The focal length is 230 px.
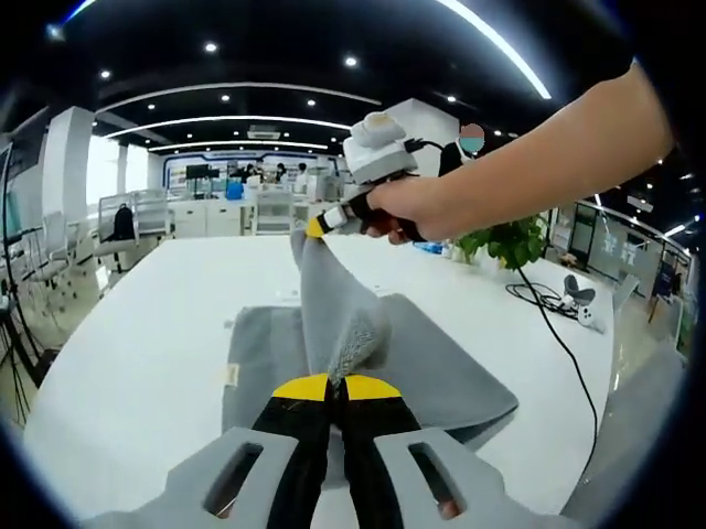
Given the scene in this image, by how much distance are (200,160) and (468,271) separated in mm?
6872

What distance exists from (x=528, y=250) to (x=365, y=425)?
2.708ft

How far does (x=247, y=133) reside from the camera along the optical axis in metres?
5.100

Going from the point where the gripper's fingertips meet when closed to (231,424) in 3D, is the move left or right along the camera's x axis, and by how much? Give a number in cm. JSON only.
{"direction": "left", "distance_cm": 11.5}

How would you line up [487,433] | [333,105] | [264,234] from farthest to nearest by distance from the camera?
[333,105] → [264,234] → [487,433]

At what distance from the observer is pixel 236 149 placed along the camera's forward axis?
5.230 metres

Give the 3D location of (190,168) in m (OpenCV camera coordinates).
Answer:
(-3.700, -2.400, 4.331)

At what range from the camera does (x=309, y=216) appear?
2.733m

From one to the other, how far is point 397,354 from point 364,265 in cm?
43.0

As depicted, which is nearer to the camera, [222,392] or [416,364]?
[222,392]

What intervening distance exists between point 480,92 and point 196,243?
13.405ft

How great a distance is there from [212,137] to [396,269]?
681.3 cm

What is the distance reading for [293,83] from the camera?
115.47 inches

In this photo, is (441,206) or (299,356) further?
(299,356)

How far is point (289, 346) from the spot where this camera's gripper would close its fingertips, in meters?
0.226

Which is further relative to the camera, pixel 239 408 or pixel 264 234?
pixel 264 234

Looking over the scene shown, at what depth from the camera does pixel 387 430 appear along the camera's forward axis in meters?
0.063

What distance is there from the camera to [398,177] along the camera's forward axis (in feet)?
0.769

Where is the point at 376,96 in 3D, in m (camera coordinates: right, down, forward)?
(0.574, -3.098, 3.360)

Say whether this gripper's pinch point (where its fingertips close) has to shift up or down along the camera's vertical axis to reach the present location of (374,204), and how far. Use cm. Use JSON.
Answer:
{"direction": "up", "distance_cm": 11.9}

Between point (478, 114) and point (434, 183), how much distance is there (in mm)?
4615

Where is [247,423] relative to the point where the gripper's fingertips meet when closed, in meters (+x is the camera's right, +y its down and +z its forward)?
(-0.098, 0.111, 0.064)

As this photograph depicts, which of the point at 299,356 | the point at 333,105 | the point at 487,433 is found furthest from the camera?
the point at 333,105

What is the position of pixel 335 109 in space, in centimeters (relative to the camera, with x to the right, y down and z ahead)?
(-19.4, -341.8, 420.7)

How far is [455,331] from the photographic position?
402 millimetres

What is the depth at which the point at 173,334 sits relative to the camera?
296 mm

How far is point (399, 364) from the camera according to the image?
0.308 metres
